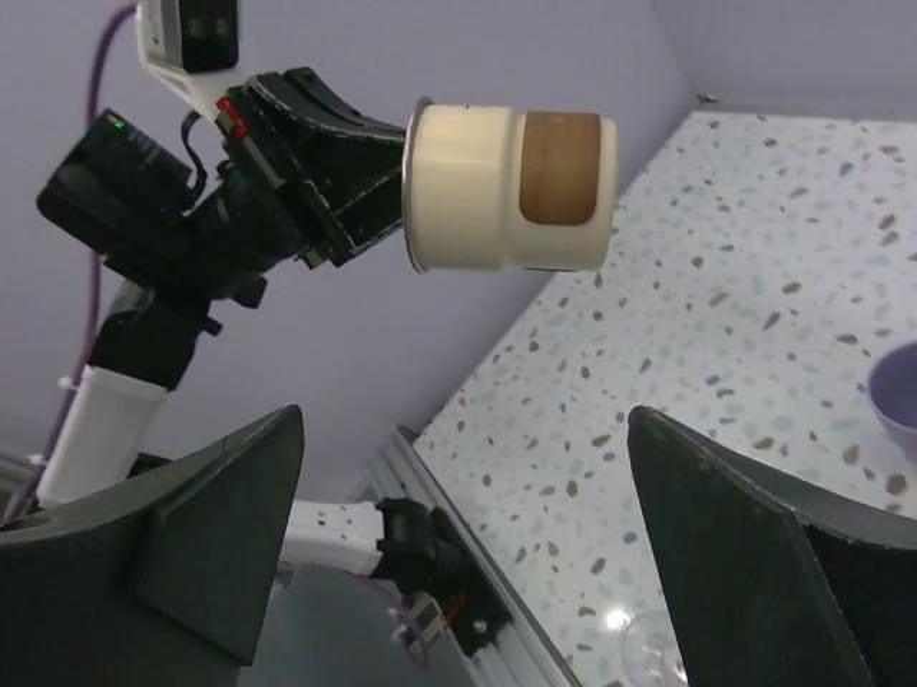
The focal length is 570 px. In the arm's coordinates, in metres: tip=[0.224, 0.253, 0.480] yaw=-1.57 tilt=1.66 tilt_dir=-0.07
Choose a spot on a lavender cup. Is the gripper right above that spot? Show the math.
Lavender cup: at (893, 378)
Spot straight below the gripper: below the image
Gap right in the image ~ 0.131 m
Gap up in the image ~ 0.201 m
Image right, in the arm's axes = (cos(yaw), sin(yaw)) = (cos(-1.57), sin(-1.57)) = (0.001, -1.000)
Image up, in the arm's axes = (-sin(yaw), cos(yaw)) = (1.000, 0.001)
Move = gap right * image right + gap up * image up = 0.131 * (0.001, -1.000) + 0.201 * (1.000, 0.001) = (0.201, -0.131) m
Goal = tip + move = (0.224, 0.253) + (0.201, -0.131) = (0.425, 0.122) m
Length of the move = sqrt(0.201**2 + (-0.131)**2) = 0.240 m
Lined up (within 0.02 m)? 0.240 >= 0.02, so no
